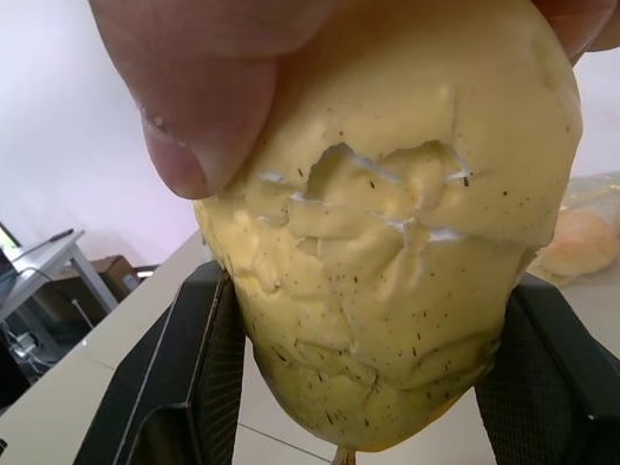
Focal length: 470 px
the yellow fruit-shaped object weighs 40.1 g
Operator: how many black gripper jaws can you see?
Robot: two
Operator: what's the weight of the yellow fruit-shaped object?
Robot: it weighs 40.1 g.
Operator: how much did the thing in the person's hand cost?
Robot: can't tell from the photo
Operator: what depth is the spot at 254,202 at
Answer in centimeters. No need to be exact.
Robot: 7 cm.
Operator: What is the distance between the camera and the pale yellow bumpy pear-shaped fruit @ 396,255 (centimeters)? No need to be exact.
Robot: 6 cm.
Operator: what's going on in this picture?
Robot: someone's fingers are holding a speckled yellow fruit-shaped object with a cracked surface up close to the camera, with black gripper parts on either side and a room behind it.
